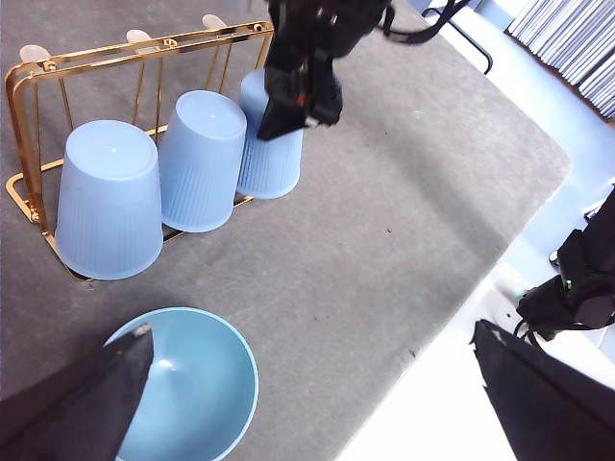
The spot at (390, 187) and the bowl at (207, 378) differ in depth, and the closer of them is the bowl at (207, 378).
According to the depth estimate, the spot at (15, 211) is 0.406 m from the camera.
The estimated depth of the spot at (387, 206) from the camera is 0.601 m.
